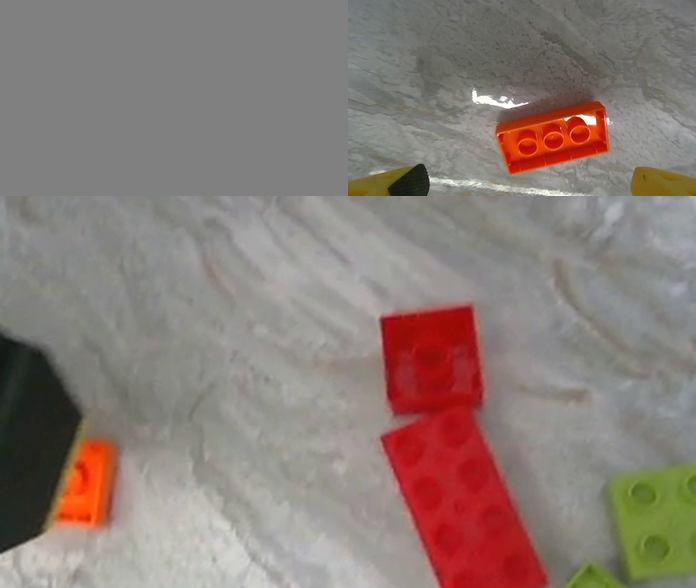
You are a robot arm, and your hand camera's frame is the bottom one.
1. Before I do anything, I need to know how wide the square red brick at 432,358 is.
(a) 1.9in
(b) 3.9in
(c) 1.3in
(d) 2.7in
c
